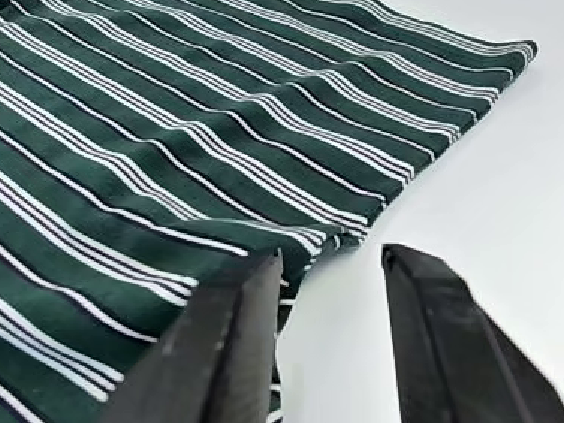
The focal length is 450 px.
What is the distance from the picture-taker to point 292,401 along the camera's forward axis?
6.01 inches

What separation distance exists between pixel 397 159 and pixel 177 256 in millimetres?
107

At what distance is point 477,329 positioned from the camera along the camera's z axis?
0.211 ft

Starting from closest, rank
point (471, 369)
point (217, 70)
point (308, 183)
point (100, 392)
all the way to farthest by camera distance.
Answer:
1. point (471, 369)
2. point (100, 392)
3. point (308, 183)
4. point (217, 70)

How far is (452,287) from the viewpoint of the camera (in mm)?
72

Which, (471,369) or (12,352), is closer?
(471,369)

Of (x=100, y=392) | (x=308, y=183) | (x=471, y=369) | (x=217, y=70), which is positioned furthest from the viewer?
(x=217, y=70)

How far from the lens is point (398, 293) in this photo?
0.265 feet

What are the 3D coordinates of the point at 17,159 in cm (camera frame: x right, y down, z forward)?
(-12.4, -2.5, 23.6)

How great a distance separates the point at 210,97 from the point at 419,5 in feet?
0.552

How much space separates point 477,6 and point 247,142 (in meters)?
0.204

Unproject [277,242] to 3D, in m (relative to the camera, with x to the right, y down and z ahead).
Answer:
(-0.001, 0.012, 0.182)

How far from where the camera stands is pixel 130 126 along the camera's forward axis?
0.805 ft

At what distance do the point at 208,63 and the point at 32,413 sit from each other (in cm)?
20.2

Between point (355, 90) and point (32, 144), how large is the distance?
16.6 centimetres

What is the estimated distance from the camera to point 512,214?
0.188 m

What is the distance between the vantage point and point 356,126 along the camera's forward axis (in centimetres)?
23.1

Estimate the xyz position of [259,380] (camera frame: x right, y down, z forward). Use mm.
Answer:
(-4, 29, 81)

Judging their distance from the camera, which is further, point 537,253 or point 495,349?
point 537,253

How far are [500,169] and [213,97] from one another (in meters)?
0.159

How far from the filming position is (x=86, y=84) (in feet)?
0.907

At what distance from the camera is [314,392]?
0.502 feet

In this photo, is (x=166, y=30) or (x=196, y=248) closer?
(x=196, y=248)
